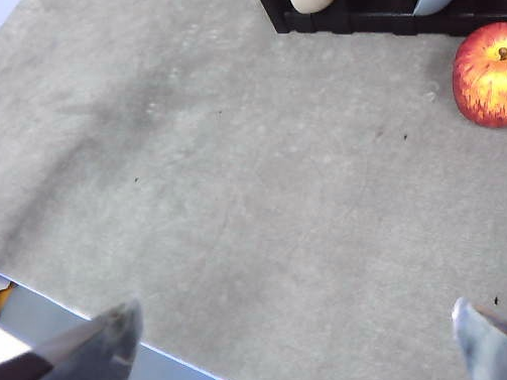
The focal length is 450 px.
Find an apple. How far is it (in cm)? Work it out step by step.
Location: (500, 74)
Endpoints: (500, 22), (500, 126)
Apparent size = 126 − 22 = 104 px
Actual size ≈ 7.9 cm
Distance = focal length × actual size / apparent size = 450 × 7.9 / 104 = 34.2 cm
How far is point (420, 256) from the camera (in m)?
0.369
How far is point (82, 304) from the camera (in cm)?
47.6
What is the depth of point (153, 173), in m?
0.519
